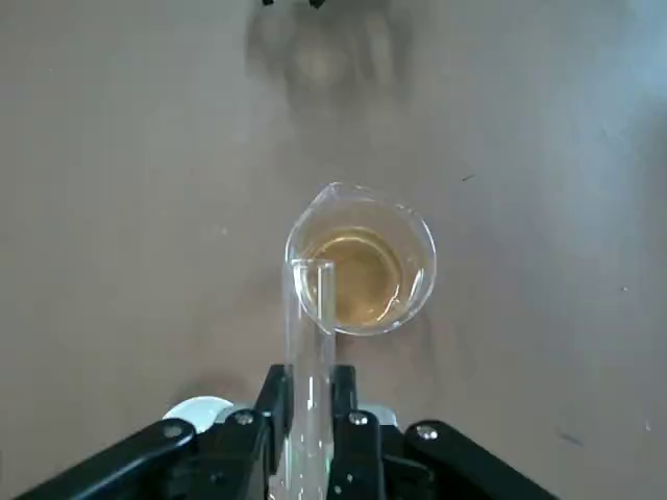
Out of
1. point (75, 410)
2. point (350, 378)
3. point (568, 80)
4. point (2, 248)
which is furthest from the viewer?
point (568, 80)

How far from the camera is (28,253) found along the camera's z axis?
11.84 inches

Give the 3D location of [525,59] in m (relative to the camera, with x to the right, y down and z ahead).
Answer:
(0.168, -0.172, 0.353)

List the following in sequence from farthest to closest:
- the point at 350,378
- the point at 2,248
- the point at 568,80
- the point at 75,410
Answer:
the point at 568,80 > the point at 2,248 > the point at 75,410 > the point at 350,378

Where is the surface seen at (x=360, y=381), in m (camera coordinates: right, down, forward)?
(0.018, 0.090, 0.290)

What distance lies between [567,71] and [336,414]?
14.76 inches

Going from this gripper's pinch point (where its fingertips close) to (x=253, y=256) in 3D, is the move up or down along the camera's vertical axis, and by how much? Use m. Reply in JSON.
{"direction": "up", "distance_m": 0.050}

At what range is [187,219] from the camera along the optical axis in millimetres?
311

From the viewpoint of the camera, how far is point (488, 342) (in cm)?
30.0

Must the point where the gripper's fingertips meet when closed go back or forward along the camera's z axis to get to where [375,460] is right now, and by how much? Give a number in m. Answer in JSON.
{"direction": "back", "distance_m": 0.072}

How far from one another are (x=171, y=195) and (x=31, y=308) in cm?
12.9

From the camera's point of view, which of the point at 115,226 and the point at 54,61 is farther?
the point at 54,61

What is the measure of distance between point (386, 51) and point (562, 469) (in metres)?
0.355

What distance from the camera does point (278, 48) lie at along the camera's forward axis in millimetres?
346

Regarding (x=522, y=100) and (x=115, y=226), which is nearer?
(x=115, y=226)

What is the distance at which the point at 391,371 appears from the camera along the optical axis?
0.292 metres

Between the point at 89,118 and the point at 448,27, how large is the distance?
316mm

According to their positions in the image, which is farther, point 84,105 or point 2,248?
point 84,105

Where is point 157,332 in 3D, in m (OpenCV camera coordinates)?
(-0.128, 0.056, 0.292)

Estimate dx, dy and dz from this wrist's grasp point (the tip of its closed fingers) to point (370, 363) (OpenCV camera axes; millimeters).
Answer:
(34, 27, 136)

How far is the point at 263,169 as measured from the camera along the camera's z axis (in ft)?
1.056

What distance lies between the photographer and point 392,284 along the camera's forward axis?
284 millimetres

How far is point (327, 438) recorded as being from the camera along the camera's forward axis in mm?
142

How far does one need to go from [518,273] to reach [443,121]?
13.8 centimetres

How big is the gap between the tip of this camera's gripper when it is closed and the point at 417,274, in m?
0.106

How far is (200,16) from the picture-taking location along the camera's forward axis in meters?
0.350

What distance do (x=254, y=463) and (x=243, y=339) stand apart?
0.669 feet
